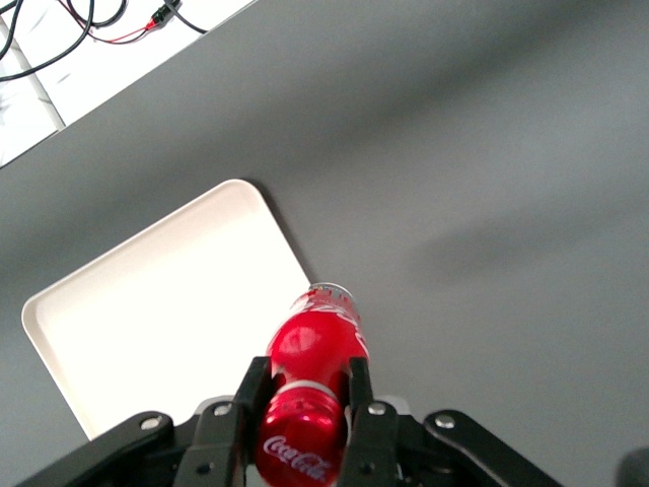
Comparing the tray at [162, 309] with the coke bottle at [314, 350], the object at greater depth is the tray.
Comparing the point at [190, 19] with the point at [426, 439], the object at greater depth is the point at [190, 19].
Comparing the point at [443, 38] with the point at [173, 460], the object at greater depth is the point at [443, 38].
Comparing the point at [254, 414] with the point at [194, 210], the object at greater depth is the point at [194, 210].
Along the camera's viewing axis, the point at [355, 81] is 43.4 cm out.
distance from the tray at [162, 309] to the point at [443, 38] is roughly 45.9 cm
The point at [254, 414] and the coke bottle at [314, 350] sit about 3.4 cm from each other.
